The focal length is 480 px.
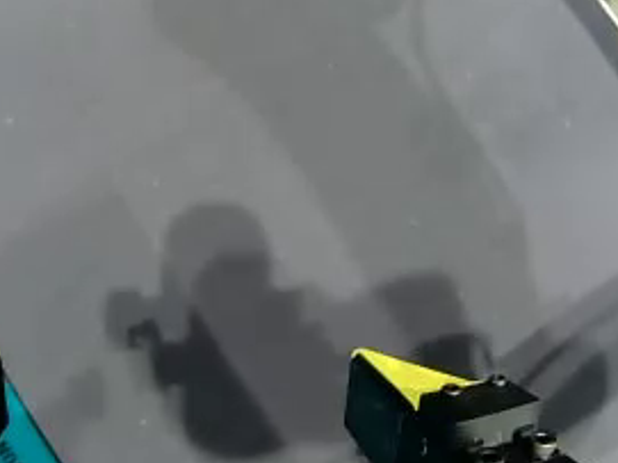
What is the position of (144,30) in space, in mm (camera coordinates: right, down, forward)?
(-119, -152, 326)

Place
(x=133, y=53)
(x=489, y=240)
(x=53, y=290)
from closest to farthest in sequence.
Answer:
(x=53, y=290) → (x=133, y=53) → (x=489, y=240)

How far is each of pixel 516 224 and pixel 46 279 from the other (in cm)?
35.0

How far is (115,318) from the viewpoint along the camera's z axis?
0.302 m

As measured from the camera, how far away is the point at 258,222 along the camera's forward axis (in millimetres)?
325

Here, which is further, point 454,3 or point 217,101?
point 454,3

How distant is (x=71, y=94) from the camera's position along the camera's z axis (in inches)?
12.29

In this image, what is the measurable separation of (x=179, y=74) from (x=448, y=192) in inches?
8.51

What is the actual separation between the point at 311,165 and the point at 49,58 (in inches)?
8.51

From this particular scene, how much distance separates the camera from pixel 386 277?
335mm

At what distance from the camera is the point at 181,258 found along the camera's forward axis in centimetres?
31.4

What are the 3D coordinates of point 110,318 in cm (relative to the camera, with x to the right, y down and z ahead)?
(-13.0, 6.1, 30.2)

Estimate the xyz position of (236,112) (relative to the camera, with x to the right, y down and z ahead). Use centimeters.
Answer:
(-5.0, -8.3, 33.0)

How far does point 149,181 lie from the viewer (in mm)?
315

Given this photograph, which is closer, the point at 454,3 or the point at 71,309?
the point at 71,309

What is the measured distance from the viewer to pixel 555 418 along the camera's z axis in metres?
0.349

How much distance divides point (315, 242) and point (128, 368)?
0.498ft

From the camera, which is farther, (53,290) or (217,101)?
(217,101)

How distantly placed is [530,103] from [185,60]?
0.936ft

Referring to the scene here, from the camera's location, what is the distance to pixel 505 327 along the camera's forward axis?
347 millimetres

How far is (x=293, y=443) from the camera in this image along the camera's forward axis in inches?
12.34

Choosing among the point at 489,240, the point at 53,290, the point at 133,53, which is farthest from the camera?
the point at 489,240

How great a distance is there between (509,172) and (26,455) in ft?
1.313
